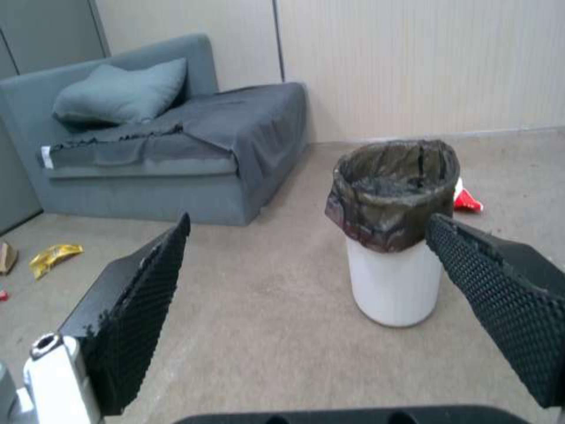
**Question:** I want the one farther from the camera, the surface at 313,363 or the surface at 352,290. Answer in a sentence.
**Answer:** I think the surface at 352,290.

**Question:** Can you tell how far the surface at 226,405 is from the camera, in meters? Round it. Answer in a sentence.
**Answer:** That's 0.56 m.

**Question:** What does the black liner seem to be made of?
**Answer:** It seems to be made of thin plastic.

**Question:** Ranking the surface at 368,126 and the trash bin near 393,282 by distance from the camera, which comes out farther? Answer in a sentence.
**Answer:** The surface at 368,126 is farther.

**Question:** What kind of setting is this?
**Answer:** It is an indoor room with a plain beige-grey floor and light-coloured wall panels.

**Question:** Tell me: the surface at 208,21 or the surface at 295,403, which is nearer the camera? Answer in a sentence.
**Answer:** Pretty sure it's the surface at 295,403.

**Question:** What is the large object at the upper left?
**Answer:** It is a blue-grey sofa with a cushion on it.

